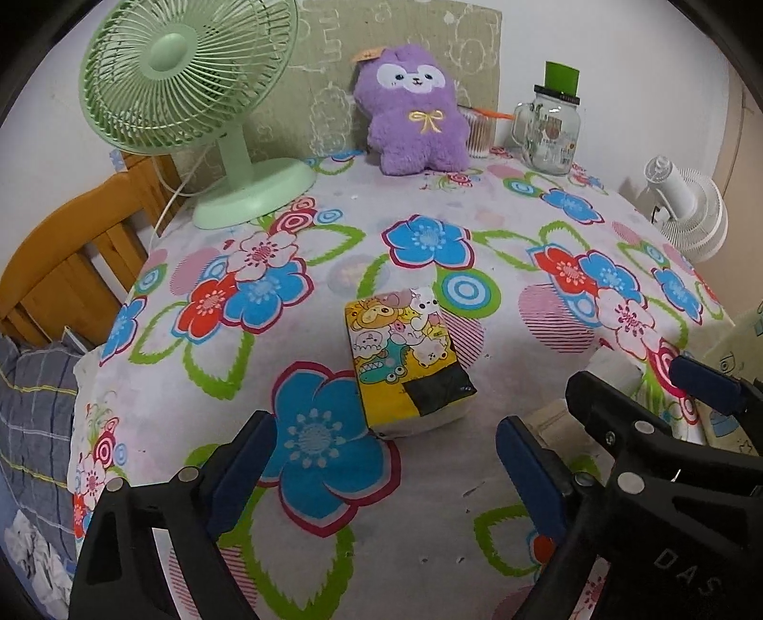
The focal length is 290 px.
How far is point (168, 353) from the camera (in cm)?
17.6
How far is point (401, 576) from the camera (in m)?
0.096
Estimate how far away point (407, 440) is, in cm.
13.8
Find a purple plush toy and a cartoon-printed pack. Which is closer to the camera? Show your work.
Purple plush toy: pixel (419, 130), depth: about 28.7 cm
Cartoon-printed pack: pixel (409, 373), depth: about 13.3 cm
Compare the depths: 13.3 < 28.7
Answer: cartoon-printed pack
